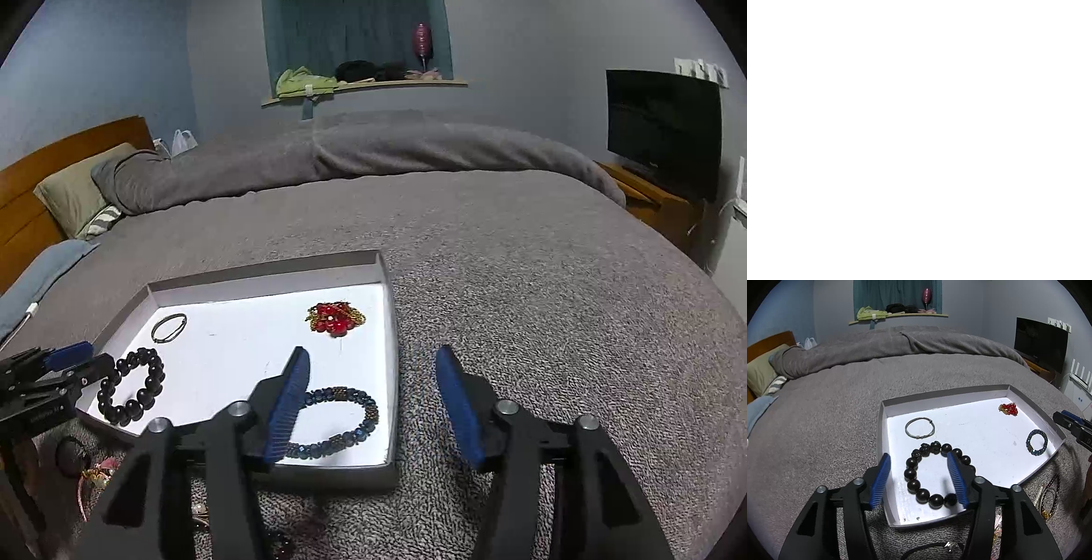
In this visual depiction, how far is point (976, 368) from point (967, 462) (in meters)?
0.42

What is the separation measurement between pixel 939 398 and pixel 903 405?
0.07 m

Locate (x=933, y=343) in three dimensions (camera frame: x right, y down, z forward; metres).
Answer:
(0.074, -0.404, 0.594)

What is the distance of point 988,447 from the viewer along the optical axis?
0.17 meters

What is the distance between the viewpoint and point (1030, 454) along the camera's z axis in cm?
15.1

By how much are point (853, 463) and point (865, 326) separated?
2232mm

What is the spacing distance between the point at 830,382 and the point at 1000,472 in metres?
0.58

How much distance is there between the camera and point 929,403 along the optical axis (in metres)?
0.24

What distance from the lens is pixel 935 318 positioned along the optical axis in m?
1.69

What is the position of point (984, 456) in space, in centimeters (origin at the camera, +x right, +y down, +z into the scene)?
(8.8, 4.6, 16.3)

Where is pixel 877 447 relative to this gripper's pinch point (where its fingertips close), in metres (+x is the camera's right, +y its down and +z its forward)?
(-0.046, -0.007, 0.009)

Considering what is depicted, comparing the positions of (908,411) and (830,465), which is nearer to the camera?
(830,465)

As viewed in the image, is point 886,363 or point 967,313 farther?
point 967,313

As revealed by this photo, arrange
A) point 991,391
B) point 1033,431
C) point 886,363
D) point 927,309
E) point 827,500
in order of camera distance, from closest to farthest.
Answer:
point 827,500 < point 1033,431 < point 991,391 < point 886,363 < point 927,309

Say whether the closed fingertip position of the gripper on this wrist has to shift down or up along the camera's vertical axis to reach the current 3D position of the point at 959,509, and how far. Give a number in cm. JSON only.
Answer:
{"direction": "down", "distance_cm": 5.6}

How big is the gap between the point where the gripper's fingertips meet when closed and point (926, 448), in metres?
0.04

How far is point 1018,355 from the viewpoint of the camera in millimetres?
618

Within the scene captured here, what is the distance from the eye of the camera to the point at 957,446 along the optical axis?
18.0 centimetres

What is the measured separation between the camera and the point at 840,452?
0.18 metres

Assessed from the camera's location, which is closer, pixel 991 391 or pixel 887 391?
pixel 991 391

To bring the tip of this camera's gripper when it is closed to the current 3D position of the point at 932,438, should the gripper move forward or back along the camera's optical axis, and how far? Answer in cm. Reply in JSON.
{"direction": "forward", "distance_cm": 6.5}

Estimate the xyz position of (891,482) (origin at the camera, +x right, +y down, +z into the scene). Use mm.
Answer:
(-32, 67, 137)

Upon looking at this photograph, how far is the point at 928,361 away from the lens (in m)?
0.49

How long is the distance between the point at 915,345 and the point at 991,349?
446 millimetres

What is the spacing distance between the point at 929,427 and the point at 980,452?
89 millimetres

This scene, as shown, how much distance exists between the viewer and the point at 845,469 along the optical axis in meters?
0.16

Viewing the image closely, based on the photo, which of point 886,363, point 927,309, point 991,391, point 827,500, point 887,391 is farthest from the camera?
point 927,309
